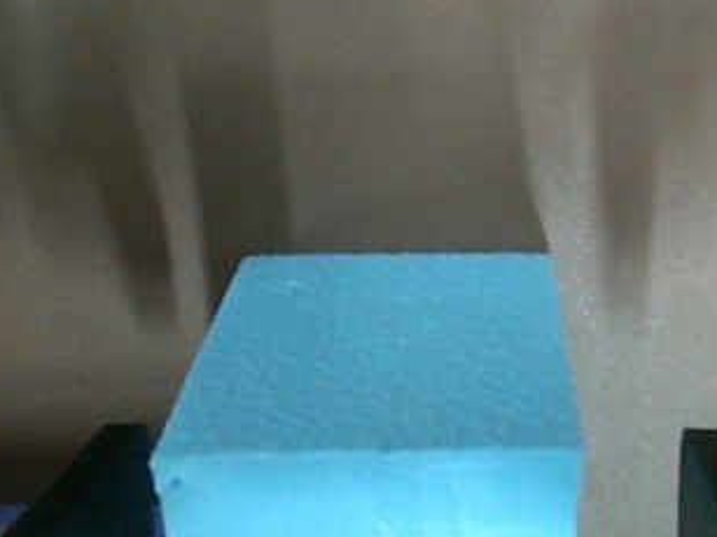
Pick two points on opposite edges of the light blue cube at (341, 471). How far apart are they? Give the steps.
True size ~ 5.5 cm
Edge pixels: (152, 471), (580, 471)
Apparent size = 580 - 152 = 428 px
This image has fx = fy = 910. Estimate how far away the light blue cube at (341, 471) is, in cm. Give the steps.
Depth = focal length * true size / apparent size = 910 * 5.5 / 428 = 11.7 cm
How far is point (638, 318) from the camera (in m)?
0.178
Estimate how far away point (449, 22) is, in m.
0.158
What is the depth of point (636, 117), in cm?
16.4
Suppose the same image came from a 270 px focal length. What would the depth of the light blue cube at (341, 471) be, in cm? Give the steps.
Depth = focal length * true size / apparent size = 270 * 5.5 / 428 = 3.5 cm
